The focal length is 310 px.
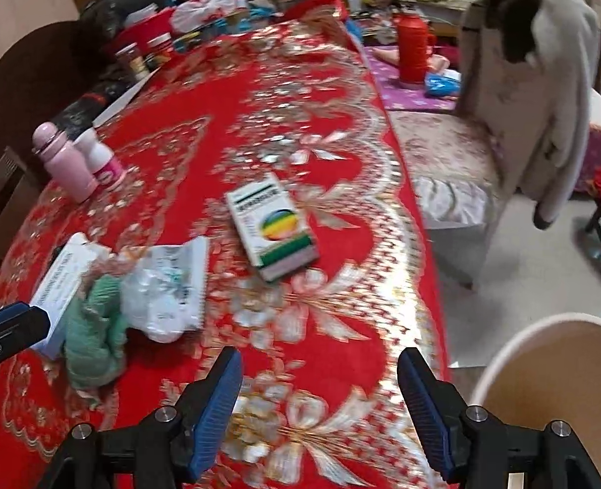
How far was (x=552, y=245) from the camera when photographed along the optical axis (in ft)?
3.226

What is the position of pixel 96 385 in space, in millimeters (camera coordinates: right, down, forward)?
(-184, 118, 205)

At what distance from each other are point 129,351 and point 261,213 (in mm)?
179

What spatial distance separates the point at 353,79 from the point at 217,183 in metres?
0.315

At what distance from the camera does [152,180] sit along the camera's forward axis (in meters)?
0.414

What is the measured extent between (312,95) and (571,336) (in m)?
0.495

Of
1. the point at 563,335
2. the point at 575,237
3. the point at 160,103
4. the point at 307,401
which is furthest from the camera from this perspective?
the point at 575,237

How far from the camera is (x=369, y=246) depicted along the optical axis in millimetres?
254

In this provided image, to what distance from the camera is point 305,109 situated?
1.419 feet

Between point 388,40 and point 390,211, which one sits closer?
point 390,211

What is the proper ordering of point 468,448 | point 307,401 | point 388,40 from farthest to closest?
1. point 388,40
2. point 307,401
3. point 468,448

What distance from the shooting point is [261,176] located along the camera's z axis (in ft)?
1.139

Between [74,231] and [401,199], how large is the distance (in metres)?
0.485

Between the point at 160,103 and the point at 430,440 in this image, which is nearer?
the point at 430,440

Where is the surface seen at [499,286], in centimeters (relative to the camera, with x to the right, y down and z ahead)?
(73.4, 14.0, 95.0)

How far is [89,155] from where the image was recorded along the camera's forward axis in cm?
38.7

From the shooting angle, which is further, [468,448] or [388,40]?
[388,40]

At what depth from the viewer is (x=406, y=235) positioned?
25.6 centimetres

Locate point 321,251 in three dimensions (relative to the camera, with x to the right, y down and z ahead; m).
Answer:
(0.018, 0.006, 0.262)

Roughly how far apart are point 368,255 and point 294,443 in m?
0.157

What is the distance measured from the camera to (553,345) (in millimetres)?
236

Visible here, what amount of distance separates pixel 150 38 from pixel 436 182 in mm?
1036

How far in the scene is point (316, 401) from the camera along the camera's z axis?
0.609 ft
